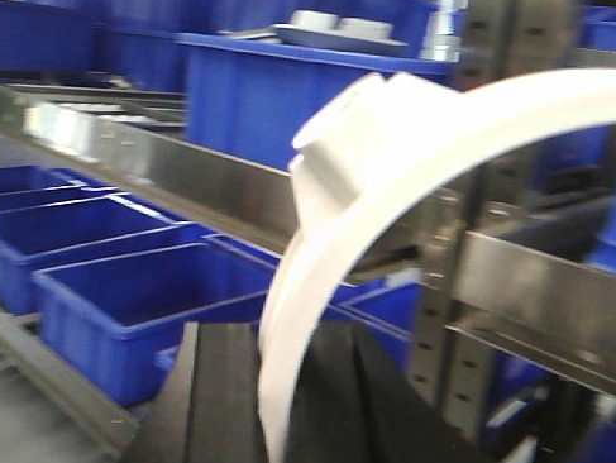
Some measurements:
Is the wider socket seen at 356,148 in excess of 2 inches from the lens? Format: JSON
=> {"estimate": true}
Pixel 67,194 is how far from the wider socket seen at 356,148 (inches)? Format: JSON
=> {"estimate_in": 81.7}
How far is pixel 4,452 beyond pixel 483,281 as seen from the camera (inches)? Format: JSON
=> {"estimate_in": 34.5}
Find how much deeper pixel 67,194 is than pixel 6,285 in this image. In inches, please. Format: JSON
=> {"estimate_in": 19.6}
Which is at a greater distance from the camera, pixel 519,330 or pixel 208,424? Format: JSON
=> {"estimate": "pixel 519,330"}
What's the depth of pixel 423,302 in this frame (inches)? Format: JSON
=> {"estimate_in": 29.9}
